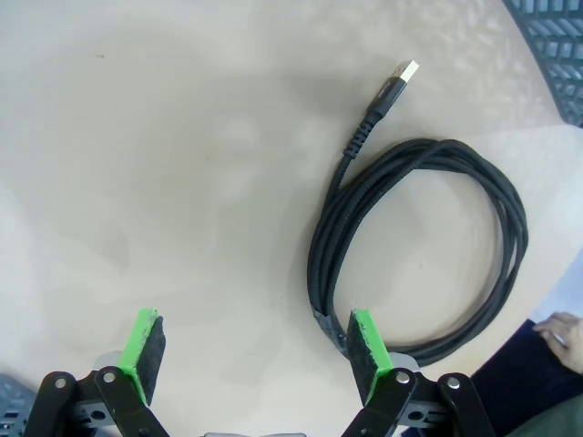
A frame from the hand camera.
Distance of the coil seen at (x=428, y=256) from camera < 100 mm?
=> No.
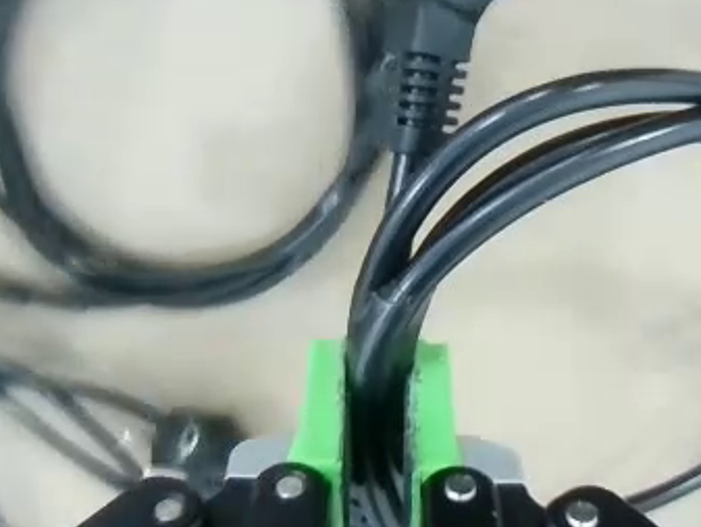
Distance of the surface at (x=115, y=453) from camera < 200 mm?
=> No.
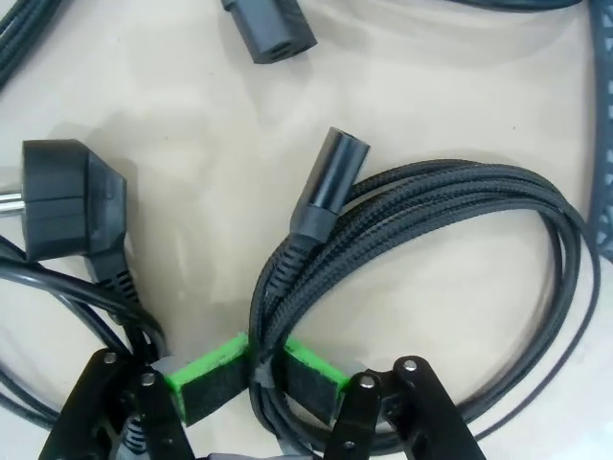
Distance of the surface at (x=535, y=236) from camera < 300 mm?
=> Yes.
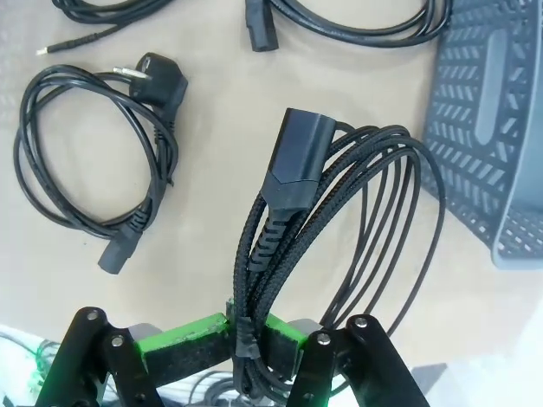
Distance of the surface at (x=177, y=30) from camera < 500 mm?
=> Yes.
